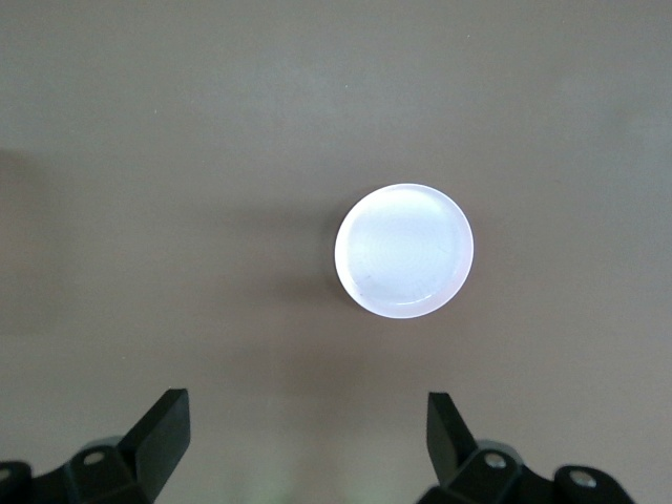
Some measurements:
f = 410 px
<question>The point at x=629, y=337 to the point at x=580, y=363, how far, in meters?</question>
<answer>I get 0.081 m.</answer>
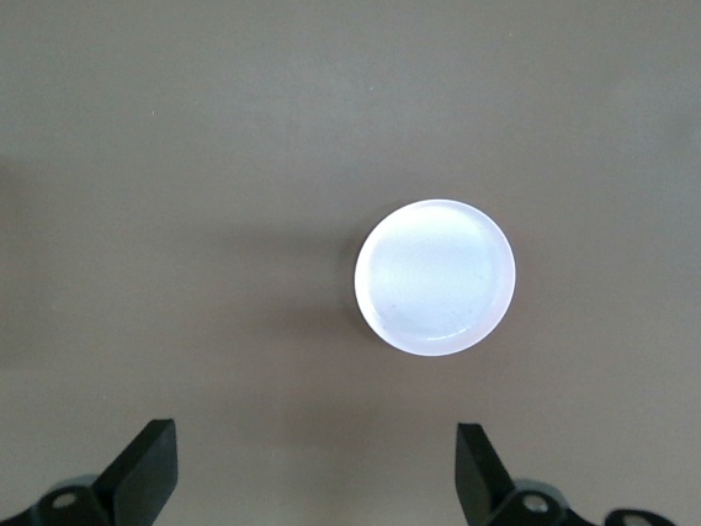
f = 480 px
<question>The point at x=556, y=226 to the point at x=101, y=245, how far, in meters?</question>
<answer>I get 0.532 m.</answer>
